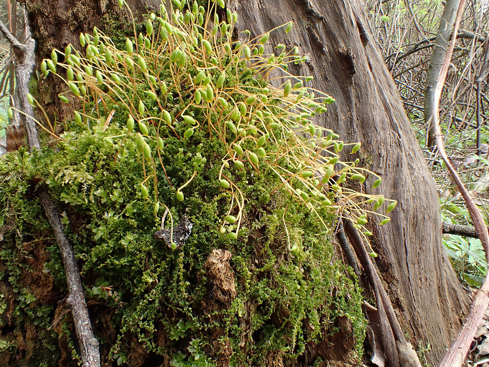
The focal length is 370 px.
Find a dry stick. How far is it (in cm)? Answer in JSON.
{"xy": [459, 230], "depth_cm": 44.5}
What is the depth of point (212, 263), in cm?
24.3
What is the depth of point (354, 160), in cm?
36.5
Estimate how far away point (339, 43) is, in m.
0.380
